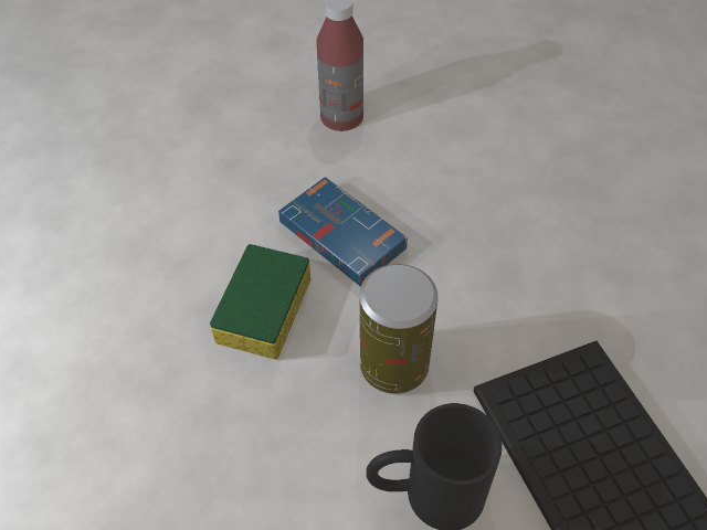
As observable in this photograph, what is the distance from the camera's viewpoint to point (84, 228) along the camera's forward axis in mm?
881

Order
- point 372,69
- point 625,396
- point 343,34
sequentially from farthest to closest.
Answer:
point 372,69 → point 343,34 → point 625,396

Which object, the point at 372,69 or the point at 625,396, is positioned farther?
the point at 372,69

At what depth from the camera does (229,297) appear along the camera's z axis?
0.778 meters

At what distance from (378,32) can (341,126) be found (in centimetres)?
19.4

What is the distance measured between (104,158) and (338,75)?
0.970ft

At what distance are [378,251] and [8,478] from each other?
411 mm

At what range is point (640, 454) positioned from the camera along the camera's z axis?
70.0 cm

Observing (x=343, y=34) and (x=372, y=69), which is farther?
(x=372, y=69)

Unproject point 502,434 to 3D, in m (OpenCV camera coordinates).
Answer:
(0.131, 0.150, 0.717)

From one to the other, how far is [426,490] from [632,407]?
0.220m

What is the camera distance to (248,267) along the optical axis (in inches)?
31.50

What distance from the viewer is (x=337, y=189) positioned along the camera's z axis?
0.883 meters

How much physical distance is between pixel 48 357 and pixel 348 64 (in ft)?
1.456

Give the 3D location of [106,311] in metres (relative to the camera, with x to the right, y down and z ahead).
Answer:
(-0.253, 0.048, 0.813)

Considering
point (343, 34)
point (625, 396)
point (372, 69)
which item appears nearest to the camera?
point (625, 396)

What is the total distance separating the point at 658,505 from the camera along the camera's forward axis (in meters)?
0.673

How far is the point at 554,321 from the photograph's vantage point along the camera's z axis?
0.802 m

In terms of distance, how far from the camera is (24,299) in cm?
82.3

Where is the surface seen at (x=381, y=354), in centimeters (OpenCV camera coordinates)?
(2.4, 7.8, 70.0)

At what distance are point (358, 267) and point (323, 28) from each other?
0.270m

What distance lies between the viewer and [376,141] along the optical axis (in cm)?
95.6
